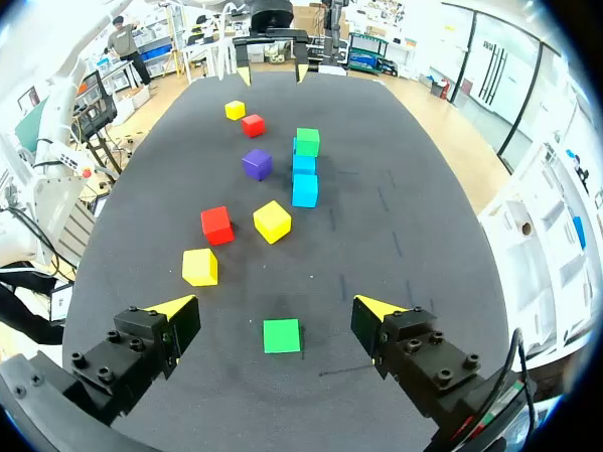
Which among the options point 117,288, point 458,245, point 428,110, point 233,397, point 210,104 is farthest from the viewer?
point 428,110

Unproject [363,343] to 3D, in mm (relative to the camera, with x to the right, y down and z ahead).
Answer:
(31, 56, 87)

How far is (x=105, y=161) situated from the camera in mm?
1251

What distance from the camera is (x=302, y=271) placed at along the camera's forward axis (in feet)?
0.752

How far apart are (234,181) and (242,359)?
234mm

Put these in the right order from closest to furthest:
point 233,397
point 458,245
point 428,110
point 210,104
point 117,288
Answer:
point 233,397 → point 117,288 → point 458,245 → point 210,104 → point 428,110

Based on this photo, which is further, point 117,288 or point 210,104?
point 210,104

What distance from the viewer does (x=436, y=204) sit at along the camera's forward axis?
0.303 meters

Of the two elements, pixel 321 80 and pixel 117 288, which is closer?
pixel 117 288

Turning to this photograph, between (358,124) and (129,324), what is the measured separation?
479 mm

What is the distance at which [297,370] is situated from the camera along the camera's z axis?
171mm

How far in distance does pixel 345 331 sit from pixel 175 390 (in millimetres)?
190

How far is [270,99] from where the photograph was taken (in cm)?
45.4

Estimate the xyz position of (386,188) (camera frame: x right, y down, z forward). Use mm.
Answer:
(132, -57, 309)

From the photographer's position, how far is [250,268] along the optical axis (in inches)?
8.89

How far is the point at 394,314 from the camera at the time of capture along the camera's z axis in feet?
0.244

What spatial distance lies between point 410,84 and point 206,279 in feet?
15.477

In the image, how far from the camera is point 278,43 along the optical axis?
2.743 meters

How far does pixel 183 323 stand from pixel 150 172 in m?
0.331

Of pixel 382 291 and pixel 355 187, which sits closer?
pixel 382 291

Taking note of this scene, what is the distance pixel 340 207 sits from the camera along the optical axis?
0.924ft

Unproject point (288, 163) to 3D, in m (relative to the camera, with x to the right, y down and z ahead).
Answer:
(-0.020, -0.097, 0.322)

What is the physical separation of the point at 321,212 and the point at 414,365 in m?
0.234
